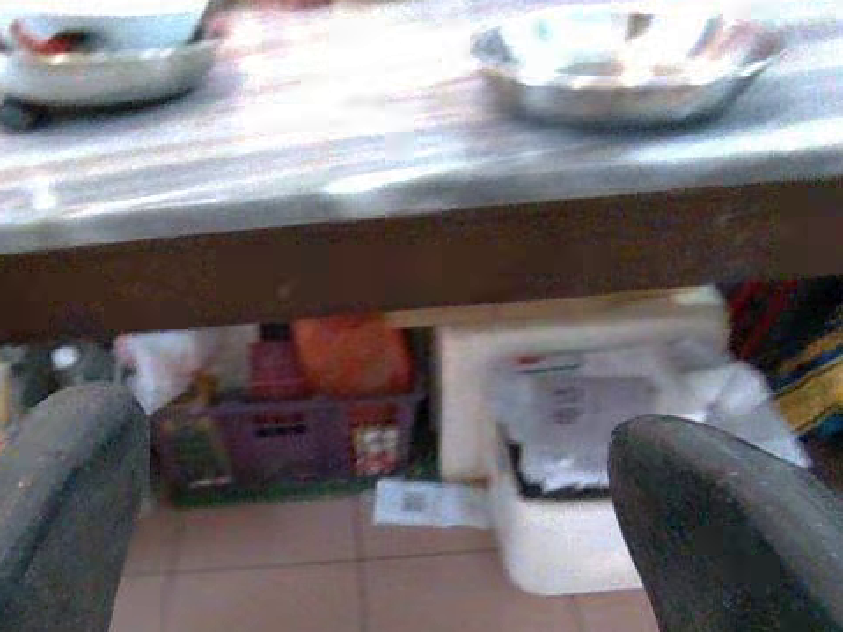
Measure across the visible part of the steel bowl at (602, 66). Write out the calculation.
Real size ≈ 14.0 cm
Edge pixels: (480, 59), (757, 75)
Size in pixels = √((757 − 480)² + (75 − 59)²) = 277 px
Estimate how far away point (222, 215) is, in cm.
35.1
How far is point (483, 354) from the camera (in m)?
0.958
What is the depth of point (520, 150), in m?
0.374
